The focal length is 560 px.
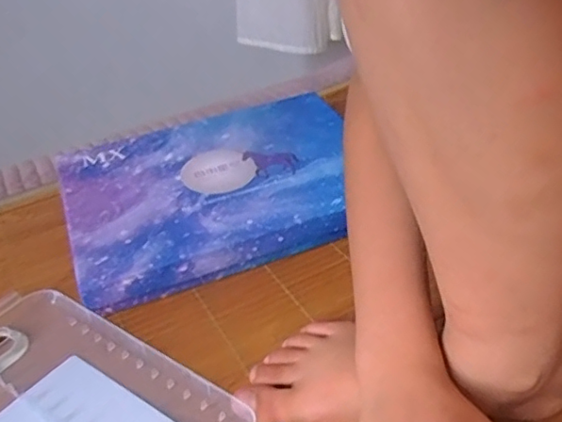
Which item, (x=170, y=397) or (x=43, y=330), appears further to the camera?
(x=43, y=330)

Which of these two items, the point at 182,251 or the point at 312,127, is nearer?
the point at 182,251

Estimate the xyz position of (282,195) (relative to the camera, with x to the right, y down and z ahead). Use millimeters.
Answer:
(1, -13, 464)

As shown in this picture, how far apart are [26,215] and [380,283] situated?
14.32 inches

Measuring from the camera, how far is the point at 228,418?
338mm

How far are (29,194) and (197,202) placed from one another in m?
0.195

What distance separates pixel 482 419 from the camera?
261mm

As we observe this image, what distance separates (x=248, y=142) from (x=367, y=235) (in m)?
0.237

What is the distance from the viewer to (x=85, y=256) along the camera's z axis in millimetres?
419

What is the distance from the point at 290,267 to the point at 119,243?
0.135 m

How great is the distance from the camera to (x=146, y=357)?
0.375 metres

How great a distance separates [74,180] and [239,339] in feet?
0.721

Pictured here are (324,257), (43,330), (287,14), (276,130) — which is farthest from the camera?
(287,14)

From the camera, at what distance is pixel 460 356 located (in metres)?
0.287

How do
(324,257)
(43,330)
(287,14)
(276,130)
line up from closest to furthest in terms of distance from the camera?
(43,330) < (324,257) < (276,130) < (287,14)

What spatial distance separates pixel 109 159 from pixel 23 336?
0.602ft

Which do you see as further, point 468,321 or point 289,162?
point 289,162

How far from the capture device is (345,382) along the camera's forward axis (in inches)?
12.88

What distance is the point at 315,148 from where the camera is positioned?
1.694ft

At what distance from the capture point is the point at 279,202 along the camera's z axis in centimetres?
45.7

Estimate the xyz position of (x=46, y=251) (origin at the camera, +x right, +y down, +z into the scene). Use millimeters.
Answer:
(-202, 35, 485)

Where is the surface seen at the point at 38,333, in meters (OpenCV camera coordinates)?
(-0.176, 0.089, 0.406)

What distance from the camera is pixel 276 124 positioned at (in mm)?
548
